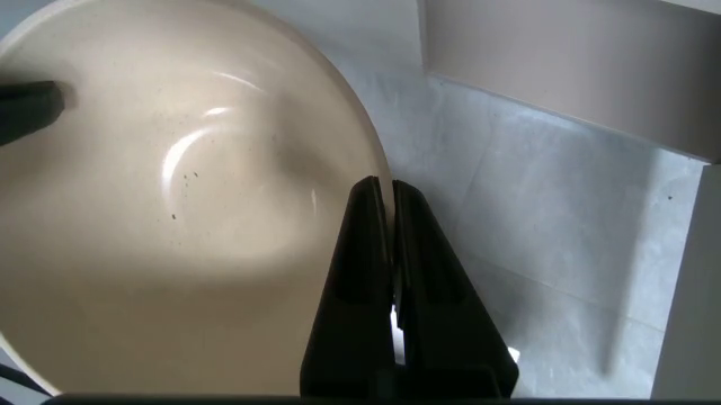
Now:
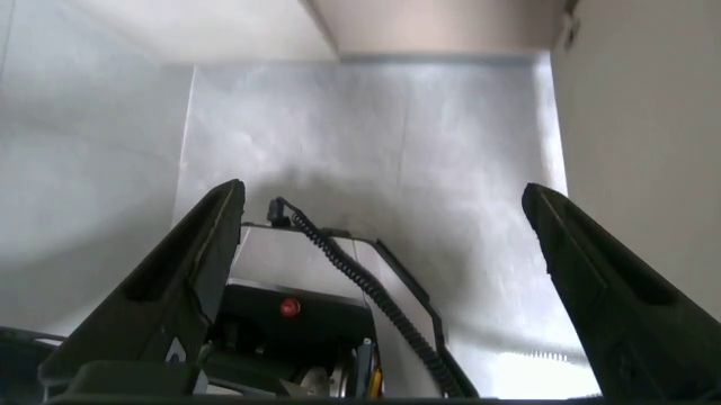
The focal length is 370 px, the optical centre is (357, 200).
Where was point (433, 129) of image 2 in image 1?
[508, 191]
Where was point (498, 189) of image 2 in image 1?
[564, 284]
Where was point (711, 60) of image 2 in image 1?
out of view
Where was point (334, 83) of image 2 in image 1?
[399, 94]
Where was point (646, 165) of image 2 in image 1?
out of view
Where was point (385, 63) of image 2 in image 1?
[472, 88]
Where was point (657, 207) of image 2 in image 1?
out of view
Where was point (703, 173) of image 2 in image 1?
out of view
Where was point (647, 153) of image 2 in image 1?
out of view
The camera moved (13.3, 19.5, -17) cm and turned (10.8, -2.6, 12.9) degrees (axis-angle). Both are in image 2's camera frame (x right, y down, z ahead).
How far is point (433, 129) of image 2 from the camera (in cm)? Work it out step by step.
Same point in image 1: (508, 191)
Lens distortion: small
Without the rotation = (508, 191) rotated by (-10.8, 2.6, -12.9) degrees = (531, 225)
Parallax in x = 531 - 433 = 98 px
Pixels from centre = 531 - 357 = 174 px
Depth = (focal length * move right - pixels from centre * move ahead) / parallax = (370 * 13.3 - 174 * (-17)) / 98 = (4921 - (-2958)) / 98 = 7879 / 98 = 80.4 cm
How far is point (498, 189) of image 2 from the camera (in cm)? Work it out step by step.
Same point in image 1: (564, 284)
Lens distortion: small
Without the rotation = (564, 284) rotated by (-10.8, 2.6, -12.9) degrees = (621, 309)
Parallax in x = 621 - 498 = 123 px
Pixels from centre = 621 - 357 = 264 px
Depth = (focal length * move right - pixels from centre * move ahead) / parallax = (370 * 13.3 - 264 * (-17)) / 123 = (4921 - (-4488)) / 123 = 9409 / 123 = 76.5 cm
